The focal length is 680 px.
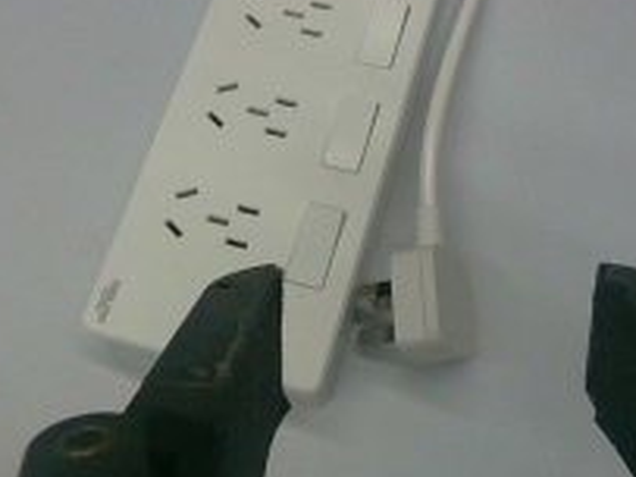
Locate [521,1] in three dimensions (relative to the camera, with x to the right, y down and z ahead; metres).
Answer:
(0.087, -0.100, 0.288)

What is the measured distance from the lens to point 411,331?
0.696 ft

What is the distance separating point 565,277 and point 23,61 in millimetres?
241

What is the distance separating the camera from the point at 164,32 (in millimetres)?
301

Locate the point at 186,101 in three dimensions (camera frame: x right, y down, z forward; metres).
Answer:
(-0.048, -0.050, 0.260)

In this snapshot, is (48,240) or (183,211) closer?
(183,211)

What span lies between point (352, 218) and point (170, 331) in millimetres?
72

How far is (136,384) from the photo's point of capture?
25.0 centimetres

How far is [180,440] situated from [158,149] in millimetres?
196

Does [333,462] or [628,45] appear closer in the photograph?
[333,462]

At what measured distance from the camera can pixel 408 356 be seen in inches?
8.73

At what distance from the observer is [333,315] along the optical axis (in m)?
0.225

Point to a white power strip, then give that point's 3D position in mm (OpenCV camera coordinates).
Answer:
(267,127), at (-17, -40, 252)

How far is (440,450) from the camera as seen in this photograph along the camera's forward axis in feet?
0.752

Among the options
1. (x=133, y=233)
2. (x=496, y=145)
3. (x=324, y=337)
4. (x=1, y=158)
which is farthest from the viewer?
(x=1, y=158)

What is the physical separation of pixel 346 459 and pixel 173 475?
17.2 cm

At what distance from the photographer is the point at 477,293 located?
0.808 feet

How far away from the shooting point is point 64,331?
261mm
